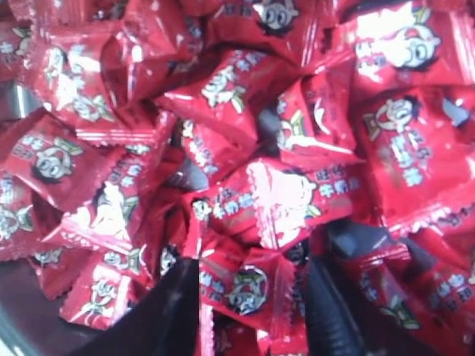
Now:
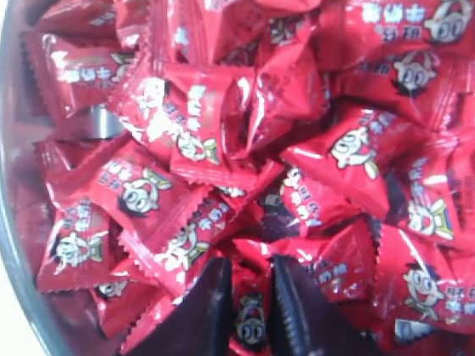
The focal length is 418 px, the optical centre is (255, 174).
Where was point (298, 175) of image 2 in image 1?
[191, 124]
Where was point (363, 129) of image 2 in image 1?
[230, 67]
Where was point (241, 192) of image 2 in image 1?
[146, 148]
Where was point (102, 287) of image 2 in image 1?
[37, 254]
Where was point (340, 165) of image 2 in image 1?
[211, 103]
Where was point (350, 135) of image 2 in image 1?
[218, 74]
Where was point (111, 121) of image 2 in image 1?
[28, 97]
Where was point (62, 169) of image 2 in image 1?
out of view
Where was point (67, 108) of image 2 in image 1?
out of view
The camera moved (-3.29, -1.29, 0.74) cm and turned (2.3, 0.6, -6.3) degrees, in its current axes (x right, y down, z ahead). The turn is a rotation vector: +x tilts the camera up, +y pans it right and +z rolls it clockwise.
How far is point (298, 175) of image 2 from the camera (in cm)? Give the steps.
Same point in image 1: (191, 124)
Lens distortion: small
With the camera's turn undone = (191, 124) rotated by (-2.3, -0.6, 6.3) degrees = (192, 134)
Shift in x = 192 − 298 = -106 px
Pixels from centre = 192 − 255 = -63 px
Depth = (focal length × move right − pixels from centre × move ahead) ÷ shift = (418 × (-3.29) − (-63) × 0.74) ÷ (-106) = (-1375.22 − (-46.62)) ÷ (-106) = -1328.6 ÷ (-106) = 12.5 cm
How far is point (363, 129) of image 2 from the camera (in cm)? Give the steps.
Same point in image 1: (230, 67)
Lens distortion: small
With the camera's turn undone = (230, 67) rotated by (-2.3, -0.6, 6.3) degrees = (237, 82)
Shift in x = 237 − 363 = -126 px
Pixels from centre = 237 − 255 = -18 px
Depth = (focal length × move right − pixels from centre × move ahead) ÷ shift = (418 × (-3.29) − (-18) × 0.74) ÷ (-126) = (-1375.22 − (-13.32)) ÷ (-126) = -1361.9 ÷ (-126) = 10.8 cm
